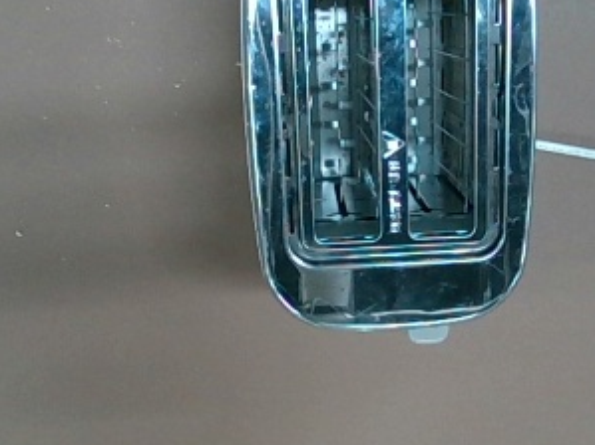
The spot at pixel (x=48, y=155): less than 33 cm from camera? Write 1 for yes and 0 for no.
0

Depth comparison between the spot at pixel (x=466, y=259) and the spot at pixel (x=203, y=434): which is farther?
The spot at pixel (x=203, y=434).

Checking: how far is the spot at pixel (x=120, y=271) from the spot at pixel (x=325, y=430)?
21.8 cm.

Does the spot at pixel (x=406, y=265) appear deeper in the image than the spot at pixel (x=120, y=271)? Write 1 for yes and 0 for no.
0

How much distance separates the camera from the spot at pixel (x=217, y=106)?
58.4 cm.

